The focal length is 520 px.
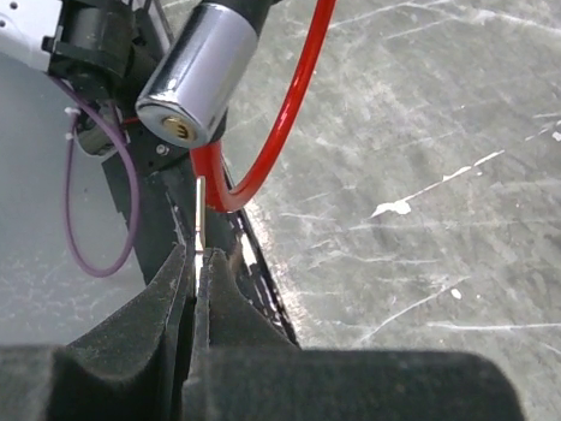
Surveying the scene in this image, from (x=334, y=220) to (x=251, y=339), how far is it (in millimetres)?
391

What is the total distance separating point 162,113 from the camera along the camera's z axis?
0.15 m

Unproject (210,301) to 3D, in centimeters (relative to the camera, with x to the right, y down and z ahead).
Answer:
(-1.3, 1.7, 9.9)

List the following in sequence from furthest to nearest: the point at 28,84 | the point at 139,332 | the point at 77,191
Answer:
1. the point at 28,84
2. the point at 77,191
3. the point at 139,332

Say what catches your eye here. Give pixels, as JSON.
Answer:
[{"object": "thin metal key", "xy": [200, 215]}]

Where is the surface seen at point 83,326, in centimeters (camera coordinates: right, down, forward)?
(-20.8, 12.2, 53.2)

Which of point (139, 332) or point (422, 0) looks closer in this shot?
point (139, 332)

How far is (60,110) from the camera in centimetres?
60.4

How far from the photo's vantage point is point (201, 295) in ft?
0.34

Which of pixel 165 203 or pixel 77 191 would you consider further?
pixel 77 191

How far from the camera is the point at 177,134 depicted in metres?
0.16

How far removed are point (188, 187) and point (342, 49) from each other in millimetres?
201

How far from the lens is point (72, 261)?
21.81 inches

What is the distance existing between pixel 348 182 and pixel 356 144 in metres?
0.03

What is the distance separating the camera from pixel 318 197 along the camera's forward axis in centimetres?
47.7

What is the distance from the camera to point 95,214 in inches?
21.86

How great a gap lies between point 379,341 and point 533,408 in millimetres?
113

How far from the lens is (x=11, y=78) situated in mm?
647
